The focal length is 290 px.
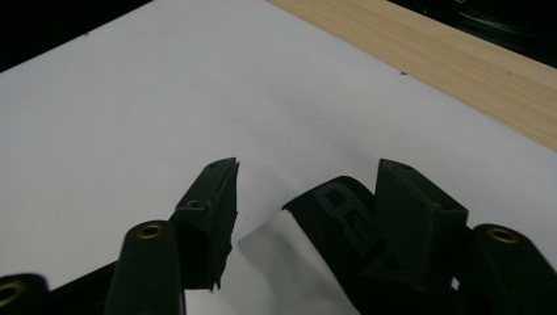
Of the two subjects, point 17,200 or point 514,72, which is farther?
point 514,72

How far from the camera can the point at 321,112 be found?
161mm

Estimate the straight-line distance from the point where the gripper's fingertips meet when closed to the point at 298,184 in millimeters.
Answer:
26

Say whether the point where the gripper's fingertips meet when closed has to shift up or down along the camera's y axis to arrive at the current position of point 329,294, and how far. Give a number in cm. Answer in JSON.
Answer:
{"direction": "down", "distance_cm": 4.1}

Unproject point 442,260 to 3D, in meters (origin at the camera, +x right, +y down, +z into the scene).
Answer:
(0.039, 0.024, 0.067)

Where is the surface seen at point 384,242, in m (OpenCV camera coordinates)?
(0.039, 0.031, 0.105)

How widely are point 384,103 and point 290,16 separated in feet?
0.345

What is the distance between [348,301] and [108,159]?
0.137 meters

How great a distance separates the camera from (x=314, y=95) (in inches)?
6.64

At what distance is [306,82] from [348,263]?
0.112 metres

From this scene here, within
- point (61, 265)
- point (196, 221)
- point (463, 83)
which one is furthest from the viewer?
point (463, 83)

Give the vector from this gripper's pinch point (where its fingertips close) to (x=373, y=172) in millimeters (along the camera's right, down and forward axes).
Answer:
(37, 1, 25)

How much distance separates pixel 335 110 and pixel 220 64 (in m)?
0.084

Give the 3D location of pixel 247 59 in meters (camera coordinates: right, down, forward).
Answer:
(-0.020, -0.065, 0.190)

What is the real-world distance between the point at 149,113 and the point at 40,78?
0.096 metres

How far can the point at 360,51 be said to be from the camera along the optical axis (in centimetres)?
18.7

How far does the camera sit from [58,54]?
0.210 meters

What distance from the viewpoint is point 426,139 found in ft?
0.479

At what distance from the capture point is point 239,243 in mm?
123

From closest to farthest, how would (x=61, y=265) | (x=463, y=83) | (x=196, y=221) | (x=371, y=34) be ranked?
(x=196, y=221) < (x=61, y=265) < (x=463, y=83) < (x=371, y=34)

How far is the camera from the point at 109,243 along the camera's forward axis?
0.127m

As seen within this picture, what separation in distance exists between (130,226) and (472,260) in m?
0.131

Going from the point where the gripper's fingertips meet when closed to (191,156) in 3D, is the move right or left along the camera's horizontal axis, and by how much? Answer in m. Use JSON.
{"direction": "left", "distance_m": 0.055}

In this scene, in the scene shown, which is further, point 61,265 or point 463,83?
point 463,83

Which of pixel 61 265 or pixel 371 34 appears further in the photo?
pixel 371 34

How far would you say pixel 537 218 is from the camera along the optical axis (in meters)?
0.120

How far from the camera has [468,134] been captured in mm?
146
